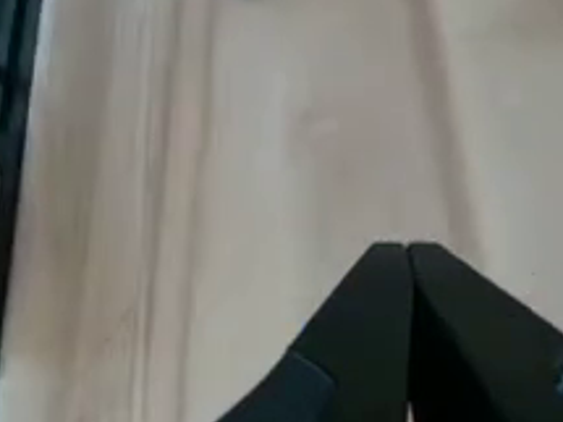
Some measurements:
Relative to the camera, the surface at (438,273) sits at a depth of 94 millimeters.
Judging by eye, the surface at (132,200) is 231 millimeters from the camera.
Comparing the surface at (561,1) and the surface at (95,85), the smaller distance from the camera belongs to the surface at (561,1).
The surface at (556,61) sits 175 millimeters from the camera.
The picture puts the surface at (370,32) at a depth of 207 millimeters.
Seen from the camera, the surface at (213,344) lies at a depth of 199 millimeters.
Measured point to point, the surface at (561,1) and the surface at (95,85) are 143 millimeters apart.
